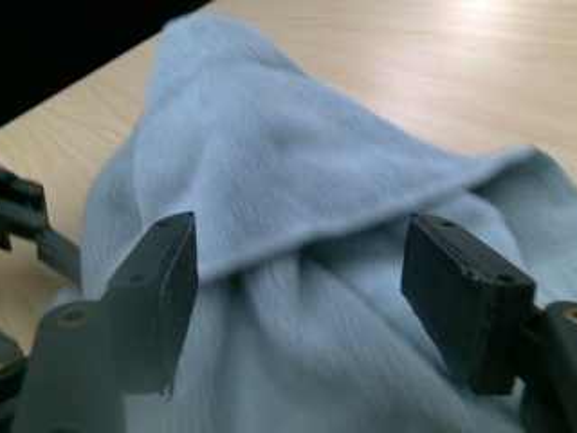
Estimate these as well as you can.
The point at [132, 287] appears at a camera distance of 70 millimetres.
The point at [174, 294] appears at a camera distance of 81 millimetres.
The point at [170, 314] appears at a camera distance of 79 millimetres.
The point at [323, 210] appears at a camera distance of 211 millimetres.
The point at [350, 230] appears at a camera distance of 204 millimetres.
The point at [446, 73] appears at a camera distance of 321 millimetres.
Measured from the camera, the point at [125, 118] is 395 millimetres away.
